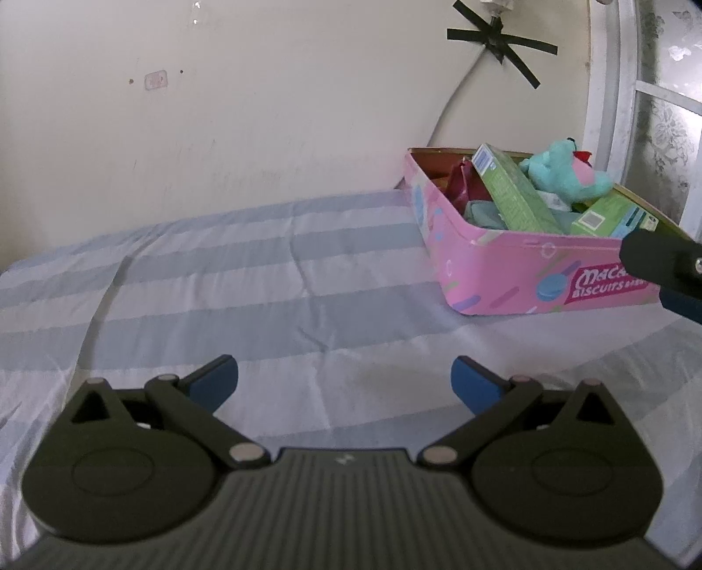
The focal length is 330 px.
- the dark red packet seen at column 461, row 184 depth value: 13.9 inches.
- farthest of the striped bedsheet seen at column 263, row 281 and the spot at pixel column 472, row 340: The striped bedsheet seen at column 263, row 281.
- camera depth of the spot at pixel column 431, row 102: 16.1 inches.
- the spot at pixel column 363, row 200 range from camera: 17.4 inches.
